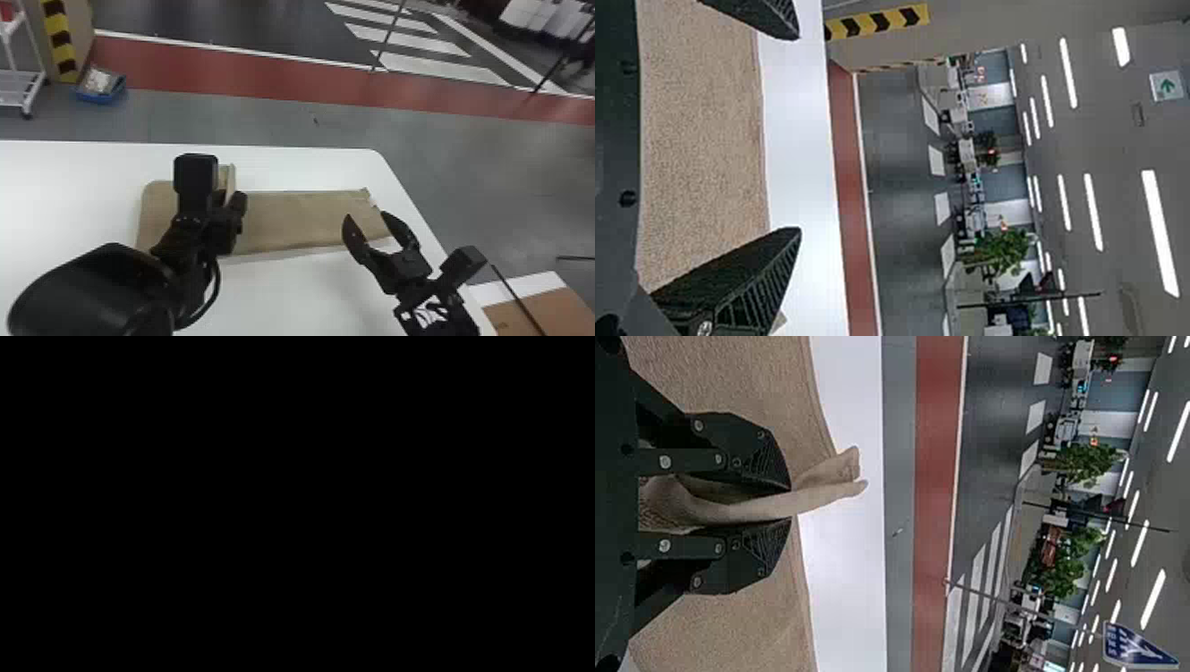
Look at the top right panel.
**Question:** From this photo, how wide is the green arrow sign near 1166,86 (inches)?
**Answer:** Around 9.2 inches across.

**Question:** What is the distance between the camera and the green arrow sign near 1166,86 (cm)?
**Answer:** That's 287.5 centimetres.

